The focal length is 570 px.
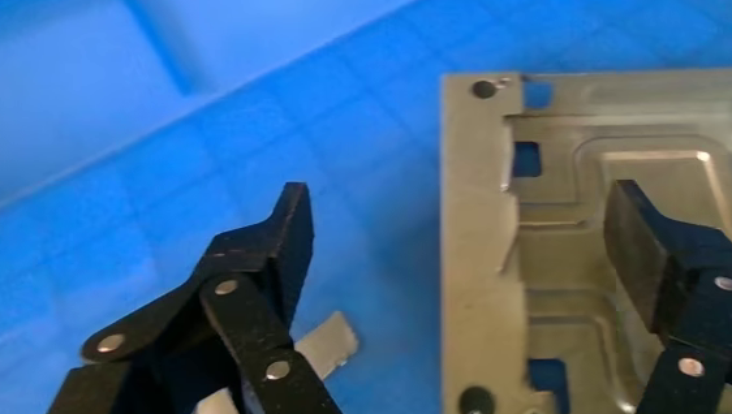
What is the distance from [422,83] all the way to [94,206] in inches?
6.72

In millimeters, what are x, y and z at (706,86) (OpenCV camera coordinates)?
(149, -52, 231)

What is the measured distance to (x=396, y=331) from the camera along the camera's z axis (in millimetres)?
218

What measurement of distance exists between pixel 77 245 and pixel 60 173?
0.158 ft

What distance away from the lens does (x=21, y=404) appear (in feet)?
0.760

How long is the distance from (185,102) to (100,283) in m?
0.102

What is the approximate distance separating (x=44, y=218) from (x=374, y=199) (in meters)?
0.159

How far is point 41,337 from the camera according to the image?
0.808ft

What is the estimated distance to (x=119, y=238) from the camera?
0.881 ft

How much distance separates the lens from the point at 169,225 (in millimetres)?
268

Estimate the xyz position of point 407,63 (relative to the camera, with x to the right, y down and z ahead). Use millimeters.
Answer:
(23, -78, 302)

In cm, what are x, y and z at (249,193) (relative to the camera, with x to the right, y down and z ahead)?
(-5.3, -0.7, 27.0)

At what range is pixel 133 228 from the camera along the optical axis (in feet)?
0.887

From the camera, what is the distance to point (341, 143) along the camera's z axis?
0.277 m

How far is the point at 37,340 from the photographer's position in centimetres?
24.6

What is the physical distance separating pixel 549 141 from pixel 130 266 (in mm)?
190

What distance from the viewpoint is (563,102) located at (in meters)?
0.244

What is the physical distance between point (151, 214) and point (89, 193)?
0.040 m
